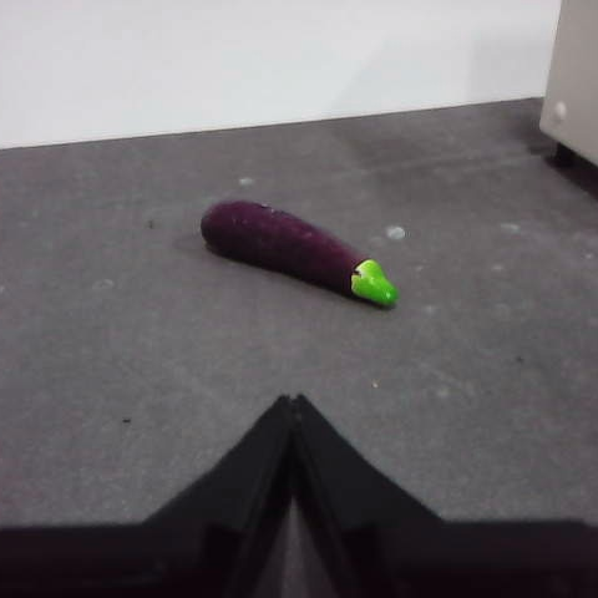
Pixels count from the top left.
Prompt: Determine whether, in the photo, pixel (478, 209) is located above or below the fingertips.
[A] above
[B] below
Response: A

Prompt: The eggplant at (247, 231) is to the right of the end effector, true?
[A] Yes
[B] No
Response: B

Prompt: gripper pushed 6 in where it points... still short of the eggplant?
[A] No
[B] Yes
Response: B

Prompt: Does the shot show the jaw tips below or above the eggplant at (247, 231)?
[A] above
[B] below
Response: B

